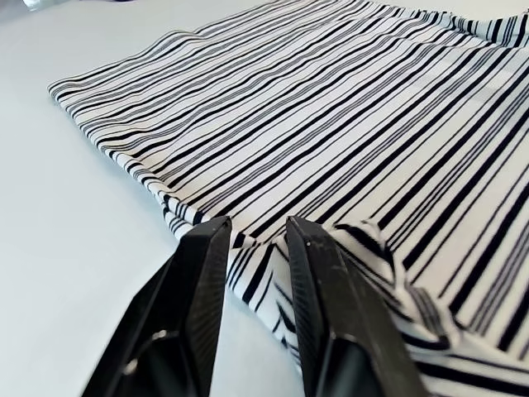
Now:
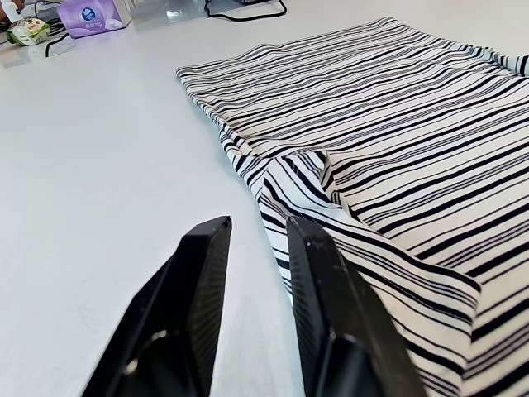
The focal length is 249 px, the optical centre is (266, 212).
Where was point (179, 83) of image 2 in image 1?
[59, 108]
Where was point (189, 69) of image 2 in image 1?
[70, 82]
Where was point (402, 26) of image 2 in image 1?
out of view
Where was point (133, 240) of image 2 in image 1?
out of view
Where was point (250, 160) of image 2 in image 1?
hidden
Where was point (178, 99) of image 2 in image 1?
[64, 138]
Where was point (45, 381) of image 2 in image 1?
out of view
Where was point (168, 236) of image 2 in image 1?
out of view
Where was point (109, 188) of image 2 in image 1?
out of view
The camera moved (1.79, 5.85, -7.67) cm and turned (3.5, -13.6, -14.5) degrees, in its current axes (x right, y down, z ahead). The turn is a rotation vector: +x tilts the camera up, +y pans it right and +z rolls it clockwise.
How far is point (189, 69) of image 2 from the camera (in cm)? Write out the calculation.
In image 1: (70, 82)
Lens distortion: small
Corrected for the turn = (70, 82) rotated by (-3.5, 13.6, 14.5) degrees = (185, 84)
Disparity in y = 84 - 69 = 15 px
Pixels from centre = 84 - 212 = -128 px
Depth = (focal length · move down - pixels from centre · move ahead) / disparity = (249 · 5.85 - (-128) · (-7.67)) / 15 = (1456.65 - 981.76) / 15 = 474.89 / 15 = 31.7 cm
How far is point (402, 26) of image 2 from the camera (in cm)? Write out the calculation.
In image 1: out of view, so can't triangulate
Estimated depth ≈ 35.9 cm
